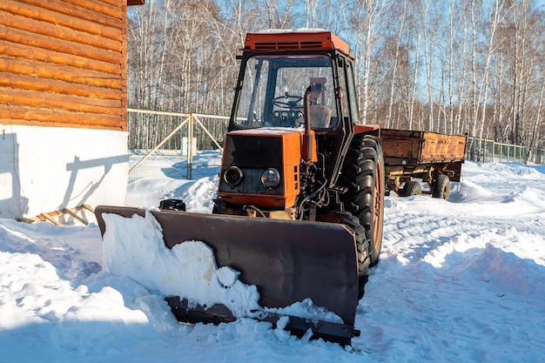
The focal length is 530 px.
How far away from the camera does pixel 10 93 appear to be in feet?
24.7

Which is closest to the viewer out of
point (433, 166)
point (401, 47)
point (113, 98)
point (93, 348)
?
point (93, 348)

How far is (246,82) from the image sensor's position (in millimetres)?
5633

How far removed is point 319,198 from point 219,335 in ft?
6.00

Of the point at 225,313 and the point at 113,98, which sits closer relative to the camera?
the point at 225,313

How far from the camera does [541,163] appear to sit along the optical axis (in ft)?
154

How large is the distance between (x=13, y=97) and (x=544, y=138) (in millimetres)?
59625

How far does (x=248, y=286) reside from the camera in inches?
165

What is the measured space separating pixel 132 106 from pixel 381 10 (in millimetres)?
16295

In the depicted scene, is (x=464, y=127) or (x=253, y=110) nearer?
(x=253, y=110)

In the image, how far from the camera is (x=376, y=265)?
6.25 m

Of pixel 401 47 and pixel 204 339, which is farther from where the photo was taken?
pixel 401 47

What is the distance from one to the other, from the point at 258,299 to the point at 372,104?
88.7 ft

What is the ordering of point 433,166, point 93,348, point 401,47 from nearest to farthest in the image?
point 93,348 → point 433,166 → point 401,47

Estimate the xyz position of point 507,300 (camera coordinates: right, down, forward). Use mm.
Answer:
(2363, 1201, 5305)

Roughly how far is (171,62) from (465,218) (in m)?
25.1

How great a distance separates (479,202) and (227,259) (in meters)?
10.1

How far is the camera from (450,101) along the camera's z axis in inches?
1249

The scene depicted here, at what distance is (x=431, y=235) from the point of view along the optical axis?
819cm

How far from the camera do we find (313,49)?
5391mm

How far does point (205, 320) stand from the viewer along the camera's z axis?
420 cm

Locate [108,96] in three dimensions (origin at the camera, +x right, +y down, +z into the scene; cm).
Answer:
(-283, -147, 908)

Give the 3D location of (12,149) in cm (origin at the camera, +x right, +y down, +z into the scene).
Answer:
(-373, -46, 755)
